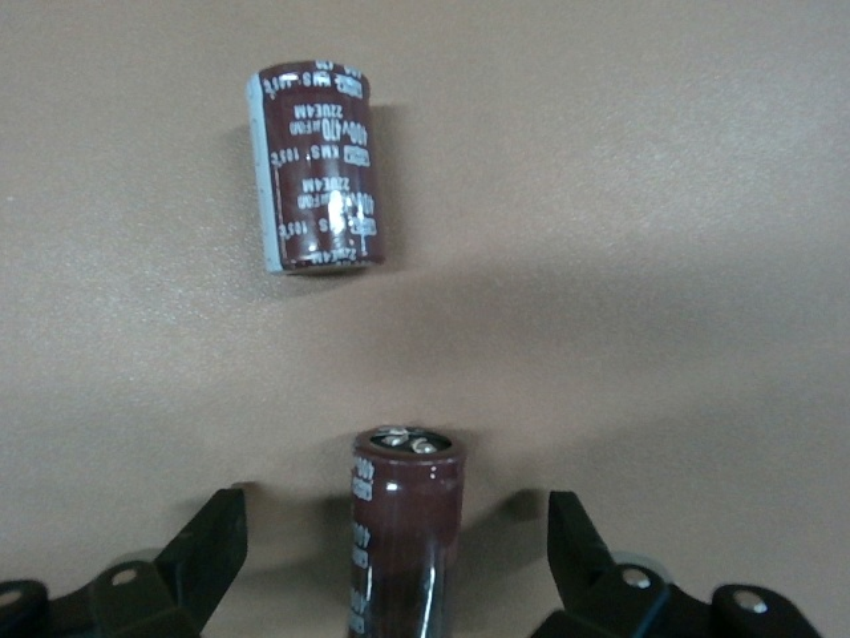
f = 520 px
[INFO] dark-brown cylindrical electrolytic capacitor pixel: column 401, row 560
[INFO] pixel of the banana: banana not found
